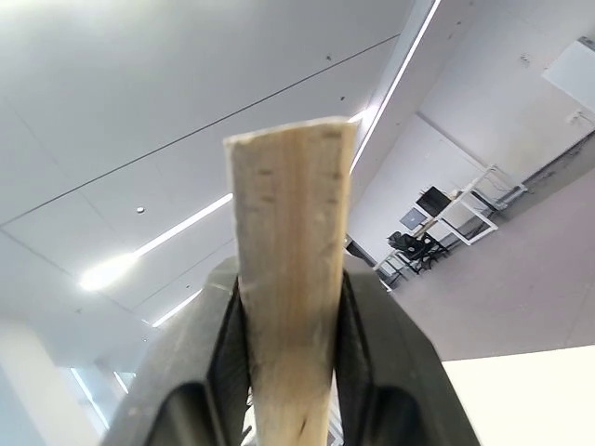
(1) Taking 1.1 m as the threshold, is the point at [46, 173] beyond it from the camera? (yes/no)
Solution: yes
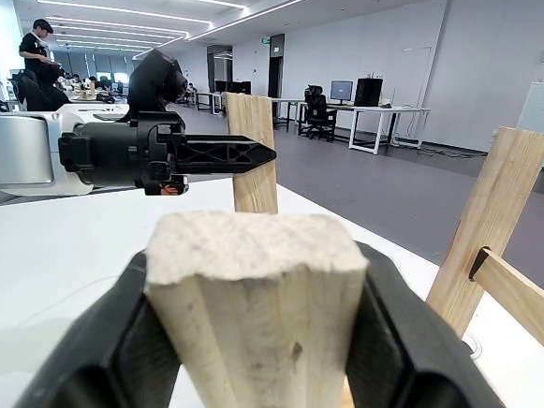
(2) Taking 0.38 m as the threshold, is the point at [494, 185] beyond it from the camera? (yes/no)
Solution: no
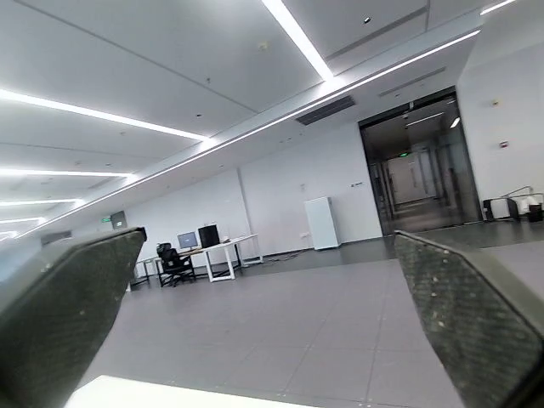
(3) Taking 0.7 m as the threshold, is the point at [53, 16] beyond it from the camera? (yes/no)
Solution: yes
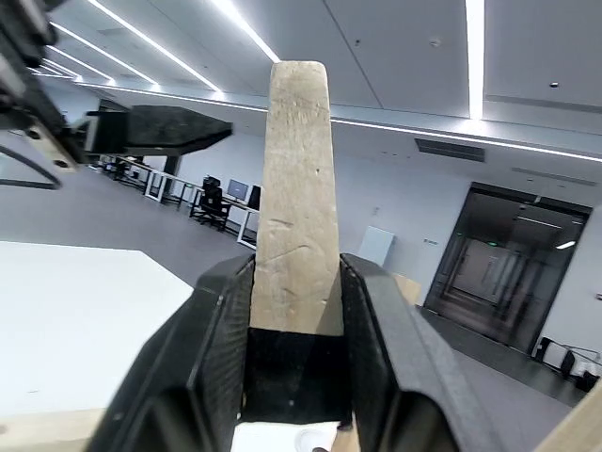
(4) Taking 0.16 m as the threshold, is the point at [347, 307] beyond it from the camera? (yes/no)
Solution: no
